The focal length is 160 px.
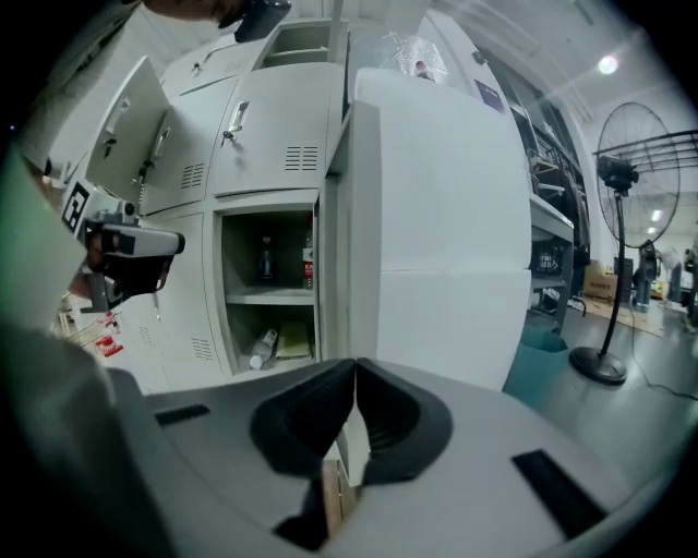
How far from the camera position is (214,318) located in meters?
0.321

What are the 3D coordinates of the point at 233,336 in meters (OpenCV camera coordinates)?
(-0.358, 0.172, 0.409)

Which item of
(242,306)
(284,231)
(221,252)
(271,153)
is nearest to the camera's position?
(271,153)

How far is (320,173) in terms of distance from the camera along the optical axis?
12.14 inches

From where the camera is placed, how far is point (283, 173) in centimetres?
29.6

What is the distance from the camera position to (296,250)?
27.04 inches

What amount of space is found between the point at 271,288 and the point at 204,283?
20.6 centimetres

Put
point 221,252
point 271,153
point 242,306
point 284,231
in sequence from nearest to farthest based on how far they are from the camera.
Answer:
point 271,153, point 221,252, point 242,306, point 284,231

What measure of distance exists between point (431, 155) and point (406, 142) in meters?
0.057

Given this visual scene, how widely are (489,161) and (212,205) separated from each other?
66.5 cm

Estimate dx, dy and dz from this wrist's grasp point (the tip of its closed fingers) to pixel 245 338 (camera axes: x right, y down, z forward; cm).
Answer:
(-36.0, 15.0, 37.1)

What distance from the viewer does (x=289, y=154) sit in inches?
11.48

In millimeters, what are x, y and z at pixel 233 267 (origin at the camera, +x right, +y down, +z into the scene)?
(-362, -31, 428)

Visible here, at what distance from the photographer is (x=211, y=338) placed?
12.82 inches

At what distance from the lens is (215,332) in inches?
12.81

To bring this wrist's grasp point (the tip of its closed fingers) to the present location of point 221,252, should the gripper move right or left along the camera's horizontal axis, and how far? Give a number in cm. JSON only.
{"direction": "left", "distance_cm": 35.3}

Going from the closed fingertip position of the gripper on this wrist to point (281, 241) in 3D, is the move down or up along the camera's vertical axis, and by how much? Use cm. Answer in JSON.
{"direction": "up", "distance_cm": 21.3}

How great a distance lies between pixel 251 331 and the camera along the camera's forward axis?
1.712 ft

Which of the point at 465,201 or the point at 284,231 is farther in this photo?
the point at 284,231

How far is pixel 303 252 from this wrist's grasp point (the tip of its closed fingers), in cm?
41.4

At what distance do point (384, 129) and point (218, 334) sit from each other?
1.919 feet

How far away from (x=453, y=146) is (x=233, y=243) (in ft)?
2.068

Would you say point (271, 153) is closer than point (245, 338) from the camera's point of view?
Yes

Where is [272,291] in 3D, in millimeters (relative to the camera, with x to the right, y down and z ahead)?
(-241, 39, 448)

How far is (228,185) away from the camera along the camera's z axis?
27.7 cm

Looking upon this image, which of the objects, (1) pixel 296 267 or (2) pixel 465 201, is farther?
(1) pixel 296 267

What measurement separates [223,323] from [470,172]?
2.220ft
